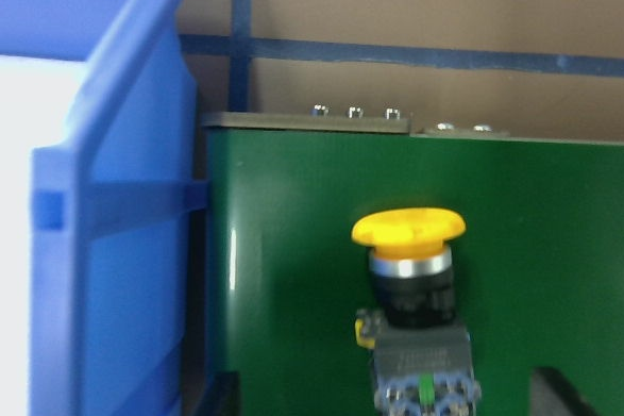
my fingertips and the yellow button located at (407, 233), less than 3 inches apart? Yes
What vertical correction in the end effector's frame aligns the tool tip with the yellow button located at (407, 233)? 1.8 inches up
